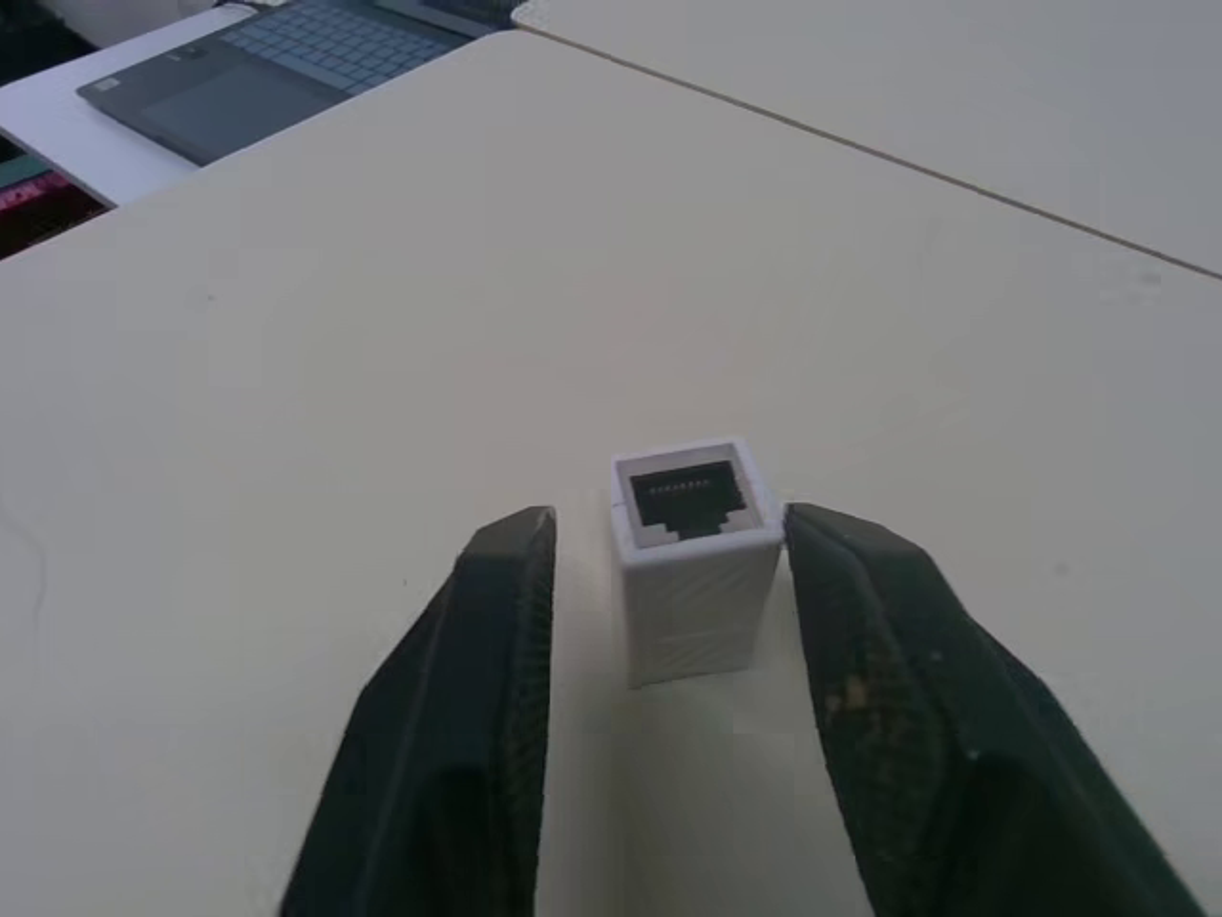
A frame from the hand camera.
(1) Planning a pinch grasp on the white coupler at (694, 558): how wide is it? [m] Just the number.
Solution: 0.021
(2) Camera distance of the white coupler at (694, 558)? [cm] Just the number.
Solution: 9.5
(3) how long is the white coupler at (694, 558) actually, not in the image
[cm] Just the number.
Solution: 3.5
